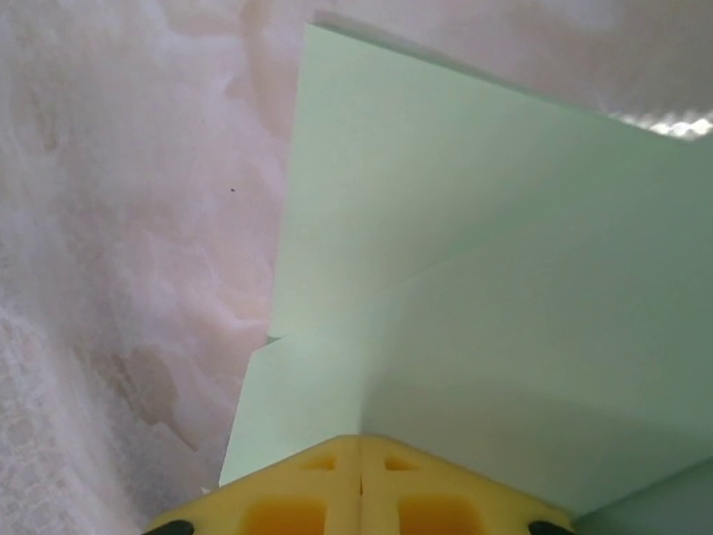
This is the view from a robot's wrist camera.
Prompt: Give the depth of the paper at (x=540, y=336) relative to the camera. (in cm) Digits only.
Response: 6.4

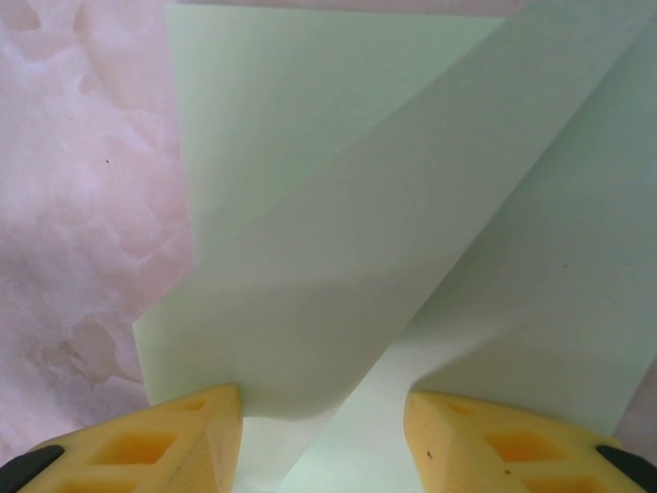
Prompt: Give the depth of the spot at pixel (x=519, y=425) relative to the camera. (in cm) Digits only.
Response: 7.0

